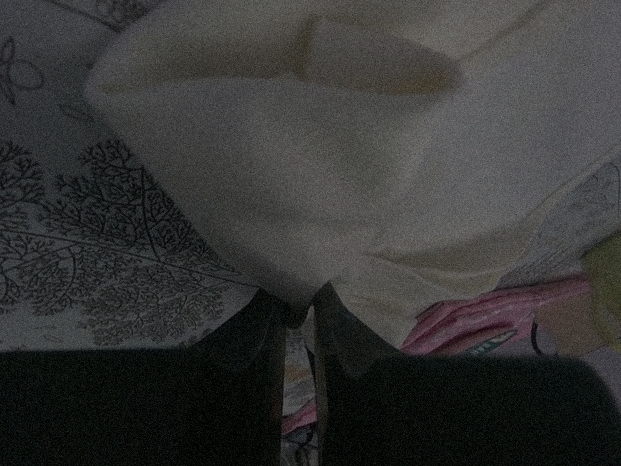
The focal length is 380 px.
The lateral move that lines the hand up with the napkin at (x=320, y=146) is 0.6 cm to the right.
